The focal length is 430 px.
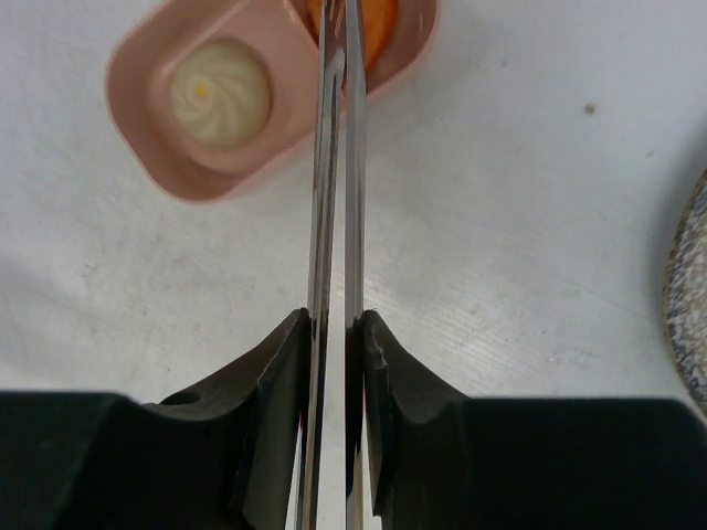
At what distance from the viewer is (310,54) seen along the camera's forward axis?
253 mm

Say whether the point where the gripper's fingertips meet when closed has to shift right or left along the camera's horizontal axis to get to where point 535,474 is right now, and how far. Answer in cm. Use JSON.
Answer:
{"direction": "right", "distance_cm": 1.9}

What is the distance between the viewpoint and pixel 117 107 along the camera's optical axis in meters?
0.242

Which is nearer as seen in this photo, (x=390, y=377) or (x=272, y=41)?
(x=390, y=377)

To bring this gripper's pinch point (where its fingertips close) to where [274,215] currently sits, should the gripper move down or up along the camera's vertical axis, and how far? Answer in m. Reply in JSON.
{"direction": "up", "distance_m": 0.054}

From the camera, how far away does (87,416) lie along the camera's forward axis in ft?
0.110

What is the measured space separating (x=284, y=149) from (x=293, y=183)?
0.022 m

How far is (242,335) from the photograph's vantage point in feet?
1.032

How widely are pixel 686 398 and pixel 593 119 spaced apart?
0.190 m

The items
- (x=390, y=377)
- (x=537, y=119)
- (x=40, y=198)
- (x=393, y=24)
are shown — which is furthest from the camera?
(x=40, y=198)

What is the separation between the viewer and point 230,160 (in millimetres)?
278

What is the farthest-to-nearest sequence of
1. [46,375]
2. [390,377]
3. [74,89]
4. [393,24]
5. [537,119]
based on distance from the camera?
[46,375] > [74,89] > [537,119] > [393,24] > [390,377]

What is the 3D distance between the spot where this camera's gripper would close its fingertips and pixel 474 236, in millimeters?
154

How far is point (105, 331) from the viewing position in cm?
33.2

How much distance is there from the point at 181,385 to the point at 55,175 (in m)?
0.178

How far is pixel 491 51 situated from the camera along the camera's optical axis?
0.806ft

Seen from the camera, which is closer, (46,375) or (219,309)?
(219,309)

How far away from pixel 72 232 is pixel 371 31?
25.3 centimetres

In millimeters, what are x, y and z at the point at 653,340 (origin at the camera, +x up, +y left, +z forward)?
(-44, -191, 273)

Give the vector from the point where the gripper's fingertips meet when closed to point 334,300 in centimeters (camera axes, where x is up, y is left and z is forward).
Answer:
(-0.3, 0.7, 14.5)

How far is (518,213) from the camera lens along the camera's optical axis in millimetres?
266

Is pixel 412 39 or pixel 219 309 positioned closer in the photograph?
pixel 412 39

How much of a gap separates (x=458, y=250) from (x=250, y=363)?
0.675ft

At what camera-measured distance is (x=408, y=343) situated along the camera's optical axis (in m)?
0.298

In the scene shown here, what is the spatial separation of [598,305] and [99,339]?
1.179 feet

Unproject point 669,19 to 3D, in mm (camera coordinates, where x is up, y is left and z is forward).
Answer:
(135, -169, 230)

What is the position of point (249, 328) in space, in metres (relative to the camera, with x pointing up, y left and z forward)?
(-0.041, 0.076, 0.312)
